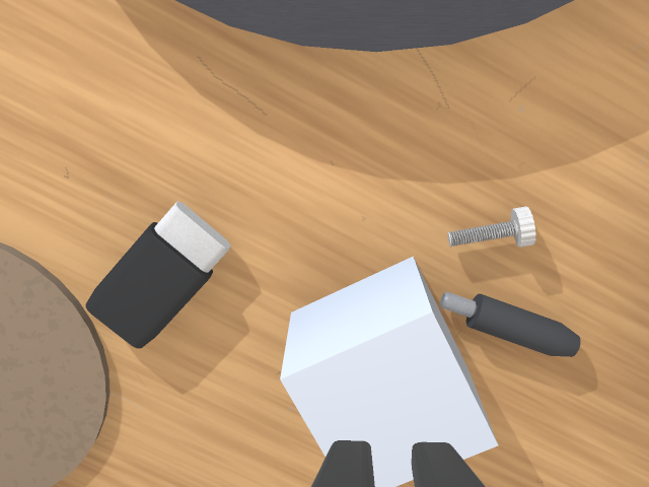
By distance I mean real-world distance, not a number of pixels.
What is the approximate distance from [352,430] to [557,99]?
0.372ft

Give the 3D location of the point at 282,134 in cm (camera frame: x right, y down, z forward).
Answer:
(-1.3, -3.3, 19.7)

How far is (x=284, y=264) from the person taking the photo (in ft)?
0.69

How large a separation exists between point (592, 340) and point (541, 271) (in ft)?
0.10

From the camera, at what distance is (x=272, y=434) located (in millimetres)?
230

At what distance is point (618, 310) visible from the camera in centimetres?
21.3

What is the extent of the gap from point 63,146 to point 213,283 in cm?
6.3

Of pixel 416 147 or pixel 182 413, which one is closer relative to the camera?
pixel 416 147

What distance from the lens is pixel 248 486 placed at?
23.7cm

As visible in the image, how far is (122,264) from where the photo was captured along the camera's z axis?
0.651 ft

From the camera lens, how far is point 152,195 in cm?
20.4

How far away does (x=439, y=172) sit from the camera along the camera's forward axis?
0.657 feet

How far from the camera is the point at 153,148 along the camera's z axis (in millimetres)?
199

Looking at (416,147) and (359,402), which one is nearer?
(359,402)

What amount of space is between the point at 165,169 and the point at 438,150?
85mm

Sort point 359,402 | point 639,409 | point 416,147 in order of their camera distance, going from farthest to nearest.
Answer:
point 639,409 > point 416,147 > point 359,402

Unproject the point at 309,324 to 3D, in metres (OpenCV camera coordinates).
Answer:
(-0.005, 0.025, 0.198)
